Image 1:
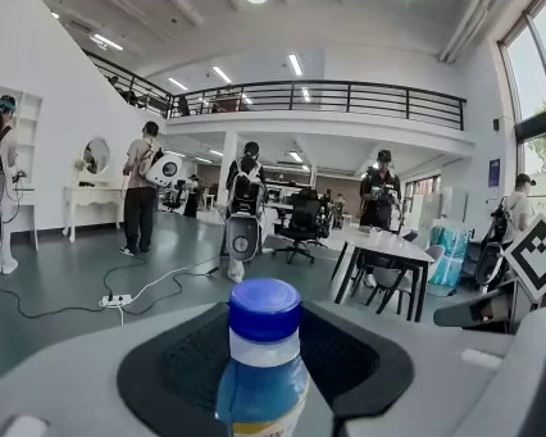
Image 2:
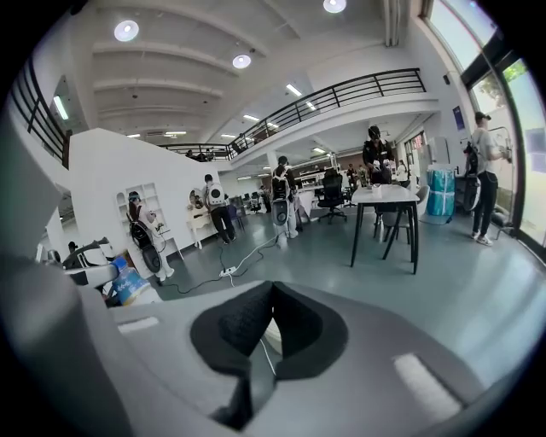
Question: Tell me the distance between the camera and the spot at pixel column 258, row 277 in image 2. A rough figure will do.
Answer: around 150 centimeters

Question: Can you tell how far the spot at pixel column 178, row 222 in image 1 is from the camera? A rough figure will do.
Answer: around 436 centimeters

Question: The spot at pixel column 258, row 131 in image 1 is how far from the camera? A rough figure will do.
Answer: around 419 centimeters

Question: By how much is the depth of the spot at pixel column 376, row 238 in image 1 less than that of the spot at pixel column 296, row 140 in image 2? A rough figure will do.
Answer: 227 centimeters

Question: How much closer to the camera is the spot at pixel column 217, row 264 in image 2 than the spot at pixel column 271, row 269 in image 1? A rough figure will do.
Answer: 49 centimeters

